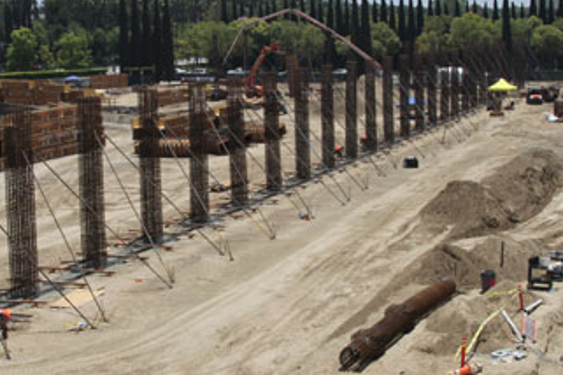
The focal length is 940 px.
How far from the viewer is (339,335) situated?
73.5ft

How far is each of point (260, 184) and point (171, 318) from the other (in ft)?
71.5

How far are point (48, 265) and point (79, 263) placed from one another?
4.43ft

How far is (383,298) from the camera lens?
25.3 m

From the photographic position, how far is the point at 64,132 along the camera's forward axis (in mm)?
53092

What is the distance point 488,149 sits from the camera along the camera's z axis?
58.8 metres

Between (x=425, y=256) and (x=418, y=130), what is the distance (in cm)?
3826

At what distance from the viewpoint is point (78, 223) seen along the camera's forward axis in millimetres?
36460

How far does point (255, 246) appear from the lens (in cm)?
3220

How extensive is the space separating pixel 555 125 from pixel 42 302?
54.0 meters

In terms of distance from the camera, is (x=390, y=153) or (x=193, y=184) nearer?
(x=193, y=184)

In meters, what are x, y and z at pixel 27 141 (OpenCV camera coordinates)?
(-7.21, -1.31, 26.33)

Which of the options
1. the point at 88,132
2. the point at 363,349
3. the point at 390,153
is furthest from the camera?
the point at 390,153

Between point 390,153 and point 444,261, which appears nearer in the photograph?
point 444,261

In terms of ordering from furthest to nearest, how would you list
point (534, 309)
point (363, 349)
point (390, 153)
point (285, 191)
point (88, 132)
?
point (390, 153)
point (285, 191)
point (88, 132)
point (534, 309)
point (363, 349)

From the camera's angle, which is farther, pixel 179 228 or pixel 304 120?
pixel 304 120

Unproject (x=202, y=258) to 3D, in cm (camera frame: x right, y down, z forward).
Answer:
(-253, 227, 3011)

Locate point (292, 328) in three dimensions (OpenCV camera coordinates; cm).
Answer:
(25, 341, 2294)

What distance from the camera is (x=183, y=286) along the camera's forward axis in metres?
26.9

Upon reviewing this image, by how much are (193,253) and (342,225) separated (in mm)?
7146

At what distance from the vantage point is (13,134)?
26132mm

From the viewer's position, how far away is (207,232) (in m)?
34.0

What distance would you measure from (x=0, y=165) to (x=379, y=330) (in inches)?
1273
